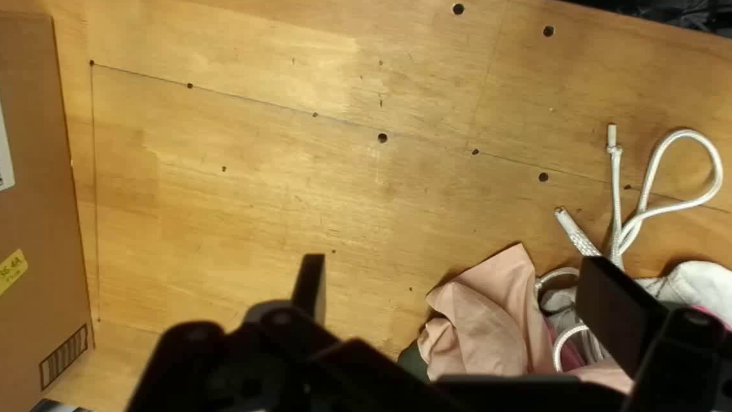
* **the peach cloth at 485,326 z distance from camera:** 17.2 in
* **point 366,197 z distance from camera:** 19.2 in
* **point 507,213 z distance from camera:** 18.7 in
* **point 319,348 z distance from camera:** 3.9 in
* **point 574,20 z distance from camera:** 16.1 in
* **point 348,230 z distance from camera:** 19.8 in
